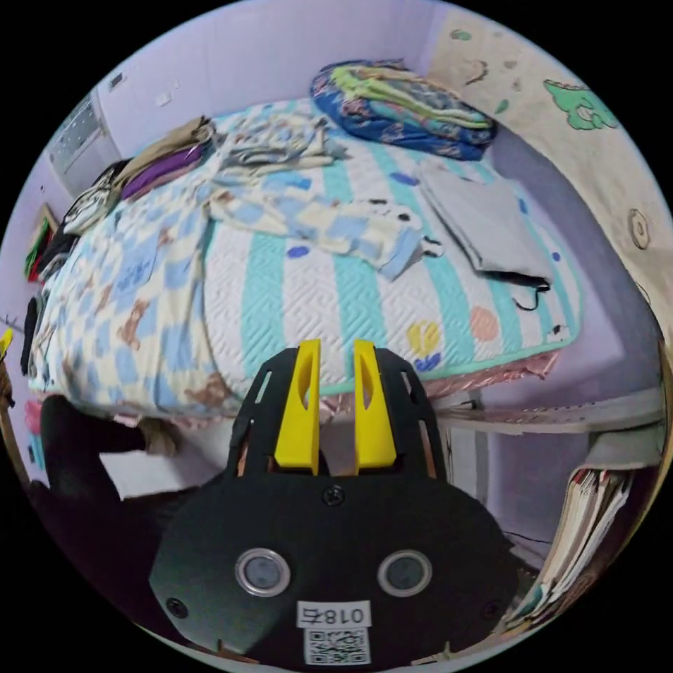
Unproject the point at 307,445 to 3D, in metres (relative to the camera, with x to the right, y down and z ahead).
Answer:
(-0.010, 0.037, 0.061)

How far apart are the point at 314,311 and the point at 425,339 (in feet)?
0.539

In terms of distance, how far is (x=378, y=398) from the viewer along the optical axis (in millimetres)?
79

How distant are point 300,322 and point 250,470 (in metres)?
0.218

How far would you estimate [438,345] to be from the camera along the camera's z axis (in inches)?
10.76

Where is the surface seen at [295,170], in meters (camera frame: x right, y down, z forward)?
(-0.101, -0.412, 0.388)

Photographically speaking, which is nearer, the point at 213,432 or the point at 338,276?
the point at 338,276

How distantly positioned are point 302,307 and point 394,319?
0.128 metres

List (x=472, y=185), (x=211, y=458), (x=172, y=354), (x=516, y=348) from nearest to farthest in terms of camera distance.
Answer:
(x=172, y=354)
(x=516, y=348)
(x=472, y=185)
(x=211, y=458)

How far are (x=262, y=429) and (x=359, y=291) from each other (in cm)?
23.9

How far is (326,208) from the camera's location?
1.125ft

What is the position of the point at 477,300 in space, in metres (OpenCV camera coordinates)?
(0.248, -0.066, 0.294)

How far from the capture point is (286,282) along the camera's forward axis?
277 mm

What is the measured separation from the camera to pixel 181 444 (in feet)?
2.108

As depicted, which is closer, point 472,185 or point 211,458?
point 472,185

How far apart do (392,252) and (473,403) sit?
33.45 inches

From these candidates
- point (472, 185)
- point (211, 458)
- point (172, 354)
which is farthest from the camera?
point (211, 458)

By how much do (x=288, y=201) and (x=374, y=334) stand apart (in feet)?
1.020

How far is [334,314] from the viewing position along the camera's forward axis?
0.871 ft

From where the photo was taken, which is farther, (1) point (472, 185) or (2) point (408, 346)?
(1) point (472, 185)

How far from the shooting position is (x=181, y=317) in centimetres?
24.6

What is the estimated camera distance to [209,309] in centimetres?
25.8

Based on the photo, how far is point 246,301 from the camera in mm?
265
